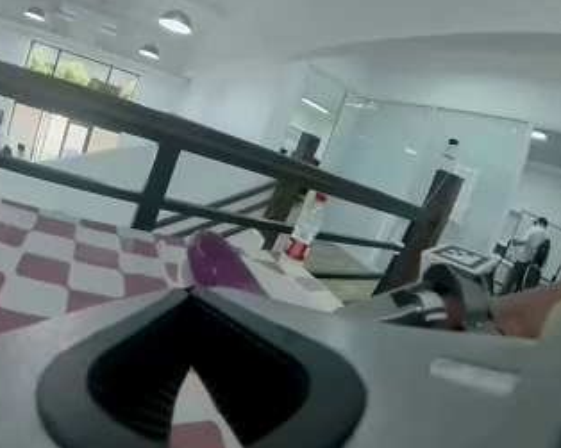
Prompt: I want to know how far point (299, 74) is from the eggplant @ (220, 259). In m, please. A rough figure will do.
Response: 4.0 meters

Prompt: I want to know how far point (413, 257) is from point (11, 47). In m, please. A rough figure will do.
Response: 7.7 meters

Prompt: I want to know how far point (200, 181) is from point (25, 22). In m, please. A rough figure will do.
Response: 6.1 meters

Prompt: I want to know how far point (97, 107) is from point (40, 124). In m, please. A rough figure will do.
Response: 5.8 meters

Prompt: Depth reading at point (299, 74) in m? A rough figure will do.
Response: About 3.6 meters.

Prompt: depth of point (200, 181)
In m, please. A rough figure will do.
Response: Looks like 2.3 meters.

Prompt: For this photo, is the eggplant @ (220, 259) or point (413, 257) closer to the camera?
Response: The eggplant @ (220, 259) is closest.

Prompt: Compute the depth of point (40, 124) in camera coordinates. In m, please. A rough figure will do.
Response: It's 3.8 meters away.

